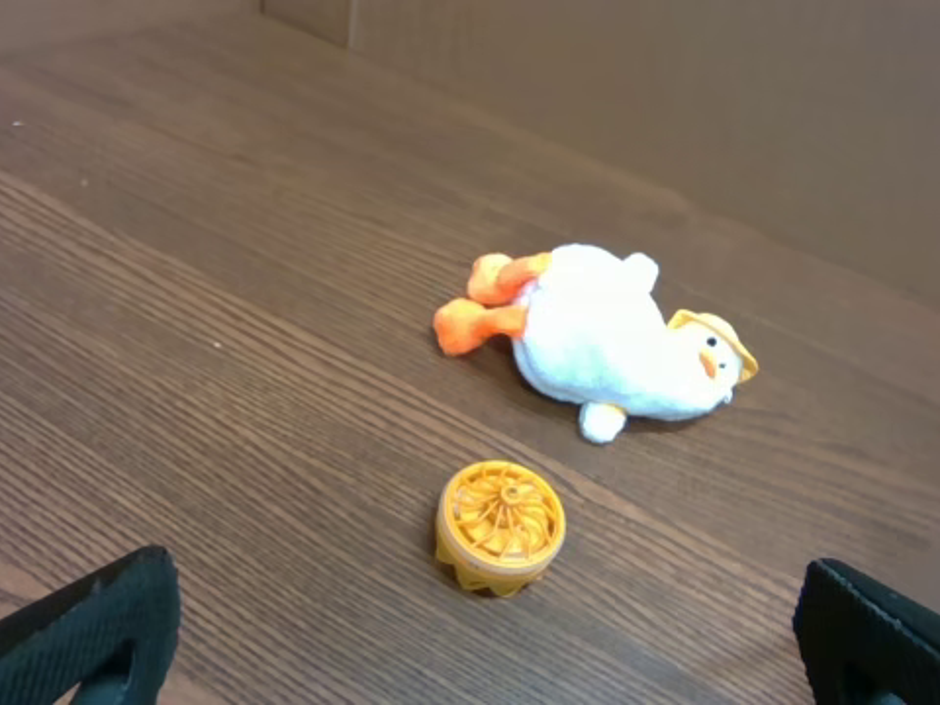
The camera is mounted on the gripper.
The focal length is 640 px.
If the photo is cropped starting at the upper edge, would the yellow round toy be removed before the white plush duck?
no
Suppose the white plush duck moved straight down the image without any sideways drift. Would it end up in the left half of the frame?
no
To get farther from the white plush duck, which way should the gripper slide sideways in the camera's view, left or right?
left
